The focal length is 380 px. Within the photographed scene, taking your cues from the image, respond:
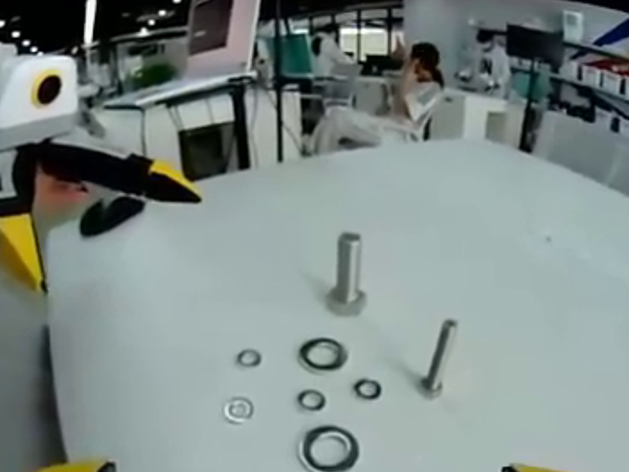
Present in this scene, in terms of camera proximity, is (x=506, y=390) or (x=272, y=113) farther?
(x=272, y=113)

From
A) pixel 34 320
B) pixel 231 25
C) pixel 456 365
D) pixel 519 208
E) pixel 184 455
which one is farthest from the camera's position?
pixel 231 25

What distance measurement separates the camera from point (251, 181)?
0.632 m

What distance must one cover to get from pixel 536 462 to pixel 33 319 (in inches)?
16.97

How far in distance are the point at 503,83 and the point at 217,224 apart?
380.2 centimetres

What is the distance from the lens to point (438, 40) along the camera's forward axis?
3859 millimetres

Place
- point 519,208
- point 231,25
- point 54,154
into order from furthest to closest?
point 231,25, point 519,208, point 54,154

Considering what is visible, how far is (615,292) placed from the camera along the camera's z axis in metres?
0.351

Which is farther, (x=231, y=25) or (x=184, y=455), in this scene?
(x=231, y=25)

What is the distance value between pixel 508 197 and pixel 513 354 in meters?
0.420

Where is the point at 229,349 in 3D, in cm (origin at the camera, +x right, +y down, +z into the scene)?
(-6.4, 8.5, 27.2)

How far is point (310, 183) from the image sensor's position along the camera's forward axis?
0.621 m

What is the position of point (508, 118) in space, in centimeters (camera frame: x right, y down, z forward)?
(183.0, -118.1, 317.7)

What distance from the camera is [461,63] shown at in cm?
365.4

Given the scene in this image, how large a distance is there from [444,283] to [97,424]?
32.5cm

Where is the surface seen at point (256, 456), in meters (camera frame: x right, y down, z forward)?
(-0.033, 0.126, 0.190)

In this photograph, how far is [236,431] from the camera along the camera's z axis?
0.672 feet

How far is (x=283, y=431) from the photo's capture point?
206 mm

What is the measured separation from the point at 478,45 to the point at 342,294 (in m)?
4.192

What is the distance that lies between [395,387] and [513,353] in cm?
11.0

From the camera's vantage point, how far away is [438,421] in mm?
212

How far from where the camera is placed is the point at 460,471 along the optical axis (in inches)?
6.99

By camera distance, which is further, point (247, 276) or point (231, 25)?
point (231, 25)
